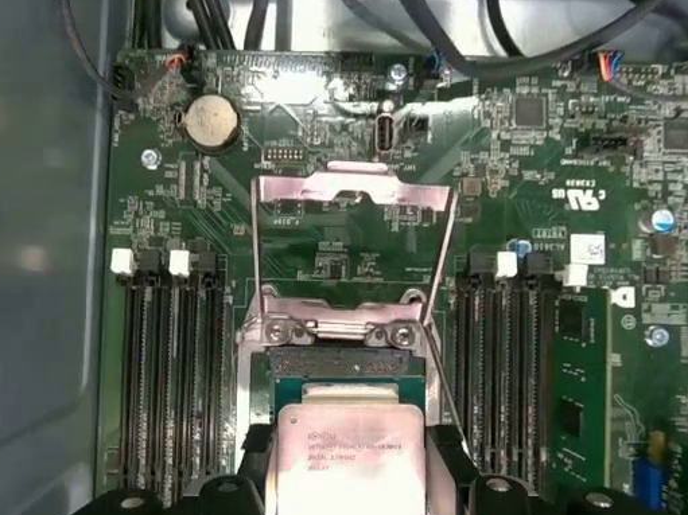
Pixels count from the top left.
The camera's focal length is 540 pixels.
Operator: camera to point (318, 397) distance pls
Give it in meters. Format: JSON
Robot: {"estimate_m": 0.161}
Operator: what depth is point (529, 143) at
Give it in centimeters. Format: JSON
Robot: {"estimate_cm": 20.8}
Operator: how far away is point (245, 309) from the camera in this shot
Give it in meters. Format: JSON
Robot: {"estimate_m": 0.201}
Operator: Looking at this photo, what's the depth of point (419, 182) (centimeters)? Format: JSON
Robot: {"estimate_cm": 20.5}
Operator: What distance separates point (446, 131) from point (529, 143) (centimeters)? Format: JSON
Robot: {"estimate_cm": 3.3}
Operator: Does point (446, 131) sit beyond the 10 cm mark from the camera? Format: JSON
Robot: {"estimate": true}
